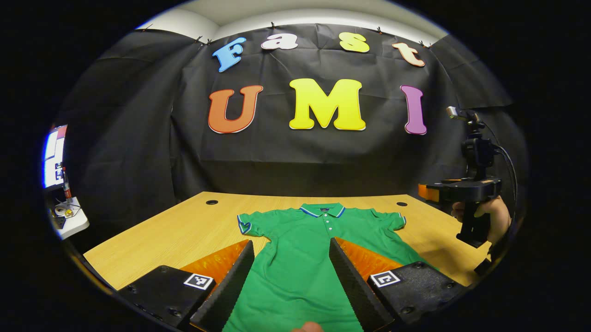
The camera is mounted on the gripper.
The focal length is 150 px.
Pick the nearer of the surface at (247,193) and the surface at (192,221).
Of the surface at (247,193) and the surface at (192,221), the camera is closer to the surface at (192,221).
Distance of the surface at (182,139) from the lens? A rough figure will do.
From where the picture was taken, the surface at (182,139) is about 635 mm away.
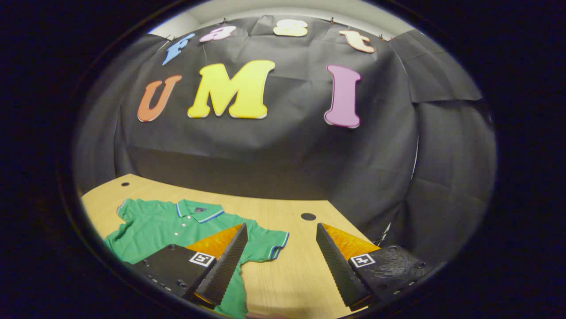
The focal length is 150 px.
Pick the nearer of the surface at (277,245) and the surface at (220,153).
Of the surface at (277,245) and the surface at (220,153), the camera is closer to the surface at (277,245).
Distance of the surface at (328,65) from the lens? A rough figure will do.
From where the picture was taken, the surface at (328,65) is about 423 mm away.
